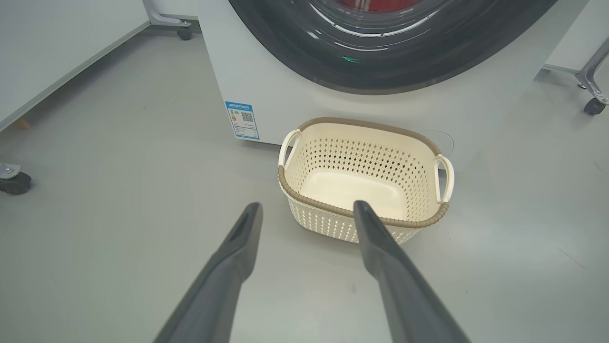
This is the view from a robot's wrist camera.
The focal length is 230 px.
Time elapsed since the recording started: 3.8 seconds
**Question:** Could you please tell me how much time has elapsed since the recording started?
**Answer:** 3.8 seconds

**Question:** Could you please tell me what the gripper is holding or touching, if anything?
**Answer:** The gripper does not appear to be holding anything.

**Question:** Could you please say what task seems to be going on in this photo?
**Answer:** It looks like a laundry task, perhaps moving laundry between the washing machine and the basket.

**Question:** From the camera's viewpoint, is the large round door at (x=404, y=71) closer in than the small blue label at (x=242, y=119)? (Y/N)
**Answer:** Y

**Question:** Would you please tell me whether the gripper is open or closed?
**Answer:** The gripper is open.

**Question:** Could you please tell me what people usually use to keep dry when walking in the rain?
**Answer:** An umbrella or a raincoat

